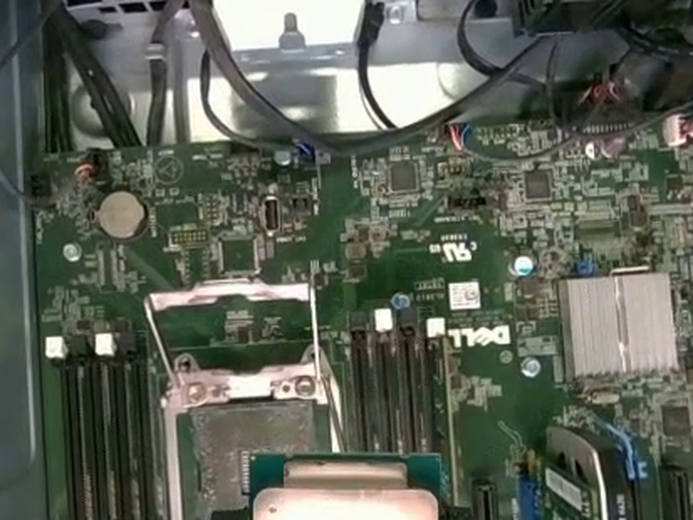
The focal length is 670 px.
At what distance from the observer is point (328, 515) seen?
0.145 m

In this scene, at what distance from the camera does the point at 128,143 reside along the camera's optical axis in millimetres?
298

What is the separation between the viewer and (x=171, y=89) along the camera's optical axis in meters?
0.304

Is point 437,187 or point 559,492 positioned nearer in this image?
point 559,492

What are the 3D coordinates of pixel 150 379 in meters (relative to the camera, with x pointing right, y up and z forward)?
(-0.084, -0.051, 0.281)

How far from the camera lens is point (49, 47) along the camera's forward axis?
0.300m

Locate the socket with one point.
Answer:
[244,443]

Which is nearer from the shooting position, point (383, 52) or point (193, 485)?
point (193, 485)

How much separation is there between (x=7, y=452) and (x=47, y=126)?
0.472ft

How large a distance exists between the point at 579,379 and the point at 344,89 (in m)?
0.165

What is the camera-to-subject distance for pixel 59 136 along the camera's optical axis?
0.297 metres

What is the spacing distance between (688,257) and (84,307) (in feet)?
0.866

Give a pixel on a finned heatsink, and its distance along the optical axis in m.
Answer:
(623, 322), 0.286 m

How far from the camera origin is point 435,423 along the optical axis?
0.933 ft

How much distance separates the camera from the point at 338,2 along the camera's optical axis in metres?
0.212

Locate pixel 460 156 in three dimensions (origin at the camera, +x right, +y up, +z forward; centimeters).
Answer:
(4.9, 4.5, 29.5)

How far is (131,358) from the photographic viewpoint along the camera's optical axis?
27.9 cm

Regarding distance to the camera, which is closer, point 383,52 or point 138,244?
point 138,244

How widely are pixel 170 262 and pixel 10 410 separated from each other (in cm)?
8.7
